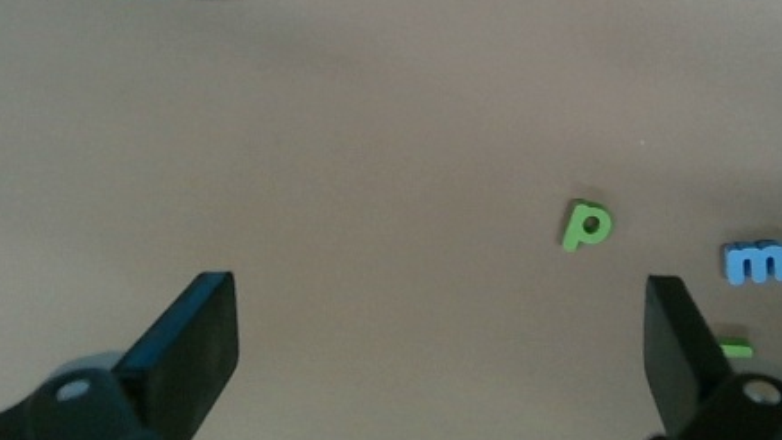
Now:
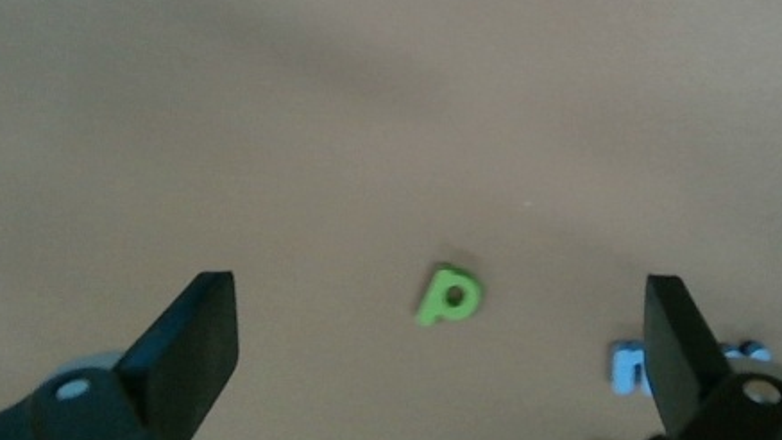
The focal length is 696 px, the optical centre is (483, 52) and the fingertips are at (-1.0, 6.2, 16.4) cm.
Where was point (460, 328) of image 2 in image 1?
[599, 249]
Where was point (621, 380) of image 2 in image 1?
[734, 274]
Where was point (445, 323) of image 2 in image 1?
[586, 246]
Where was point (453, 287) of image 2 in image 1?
[589, 217]
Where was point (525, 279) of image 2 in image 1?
[646, 204]
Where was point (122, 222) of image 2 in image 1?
[304, 201]
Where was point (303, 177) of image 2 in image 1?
[453, 144]
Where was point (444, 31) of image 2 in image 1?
[556, 9]
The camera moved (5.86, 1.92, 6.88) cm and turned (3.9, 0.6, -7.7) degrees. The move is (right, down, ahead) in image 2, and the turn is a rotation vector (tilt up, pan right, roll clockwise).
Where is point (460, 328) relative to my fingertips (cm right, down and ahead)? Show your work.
Same point in image 1: (599, 249)
Lens distortion: small
Without the rotation = (599, 249) rotated by (-3.9, -0.6, 7.7) degrees = (563, 315)
Shift in x = 563 - 460 = 103 px
Pixels from centre = 563 - 483 = 80 px
Depth = (focal length × move right - pixels from centre × move ahead) / shift = (696 × 5.86 - 80 × 6.88) / 103 = (4078.56 - 550.4) / 103 = 3528.16 / 103 = 34.3 cm
Right of the camera = (x - centre x) × depth / focal length = (460 - 483) × 34.3 / 696 = -1.1 cm
Down from the camera = (y - centre y) × depth / focal length = (328 - 52) × 34.3 / 696 = 13.6 cm
From the fingertips = (right, down, depth) - fingertips = (-1.1, 13.6, 34.3) - (-1.0, 6.2, 16.4) = (-0.1, 7.4, 17.9) cm
Would closing now pinch that exact spot? no
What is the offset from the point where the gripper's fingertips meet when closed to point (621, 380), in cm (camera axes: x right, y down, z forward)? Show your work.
Same point in image 1: (734, 274)
Lens distortion: small
Without the rotation = (734, 274) rotated by (-3.9, -0.6, 7.7) degrees = (696, 359)
Shift in x = 696 - 621 = 75 px
Pixels from centre = 696 - 483 = 213 px
Depth = (focal length × move right - pixels from centre × move ahead) / shift = (696 × 5.86 - 213 × 6.88) / 75 = (4078.56 - 1465.44) / 75 = 2613.12 / 75 = 34.8 cm
Right of the camera = (x - centre x) × depth / focal length = (621 - 483) × 34.8 / 696 = 6.9 cm
Down from the camera = (y - centre y) × depth / focal length = (380 - 52) × 34.8 / 696 = 16.4 cm
From the fingertips = (right, down, depth) - fingertips = (6.9, 16.4, 34.8) - (-1.0, 6.2, 16.4) = (7.9, 10.2, 18.4) cm
Would closing now pinch that exact spot? no
